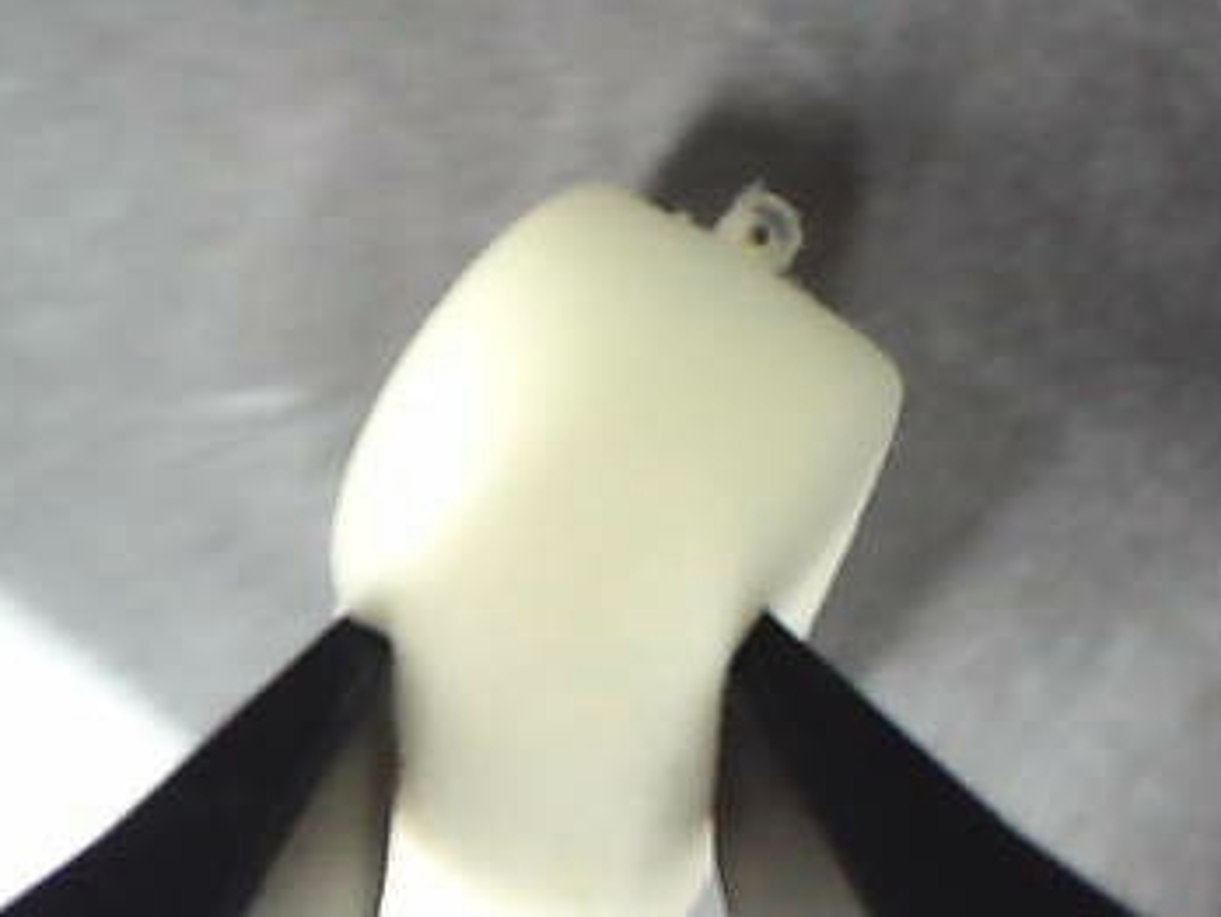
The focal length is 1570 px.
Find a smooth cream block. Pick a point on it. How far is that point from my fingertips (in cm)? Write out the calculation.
Where the fingertips would meet: pixel (558, 647), depth ≈ 12.3 cm
Smooth cream block: pixel (624, 446), depth ≈ 11.2 cm
Forward = object depth - fingertip depth = 11.2 - 12.3 = -1.1 cm
Right of the fingertips ≈ 0.5 cm
Down from the fingertips ≈ -1.7 cm
Distance = √(forward² + right² + down²) = √((-1.1)² + 0.5² + (-1.7)²) = 2.1 cm
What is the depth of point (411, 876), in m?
0.113
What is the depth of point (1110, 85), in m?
0.134
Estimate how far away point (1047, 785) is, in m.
0.151
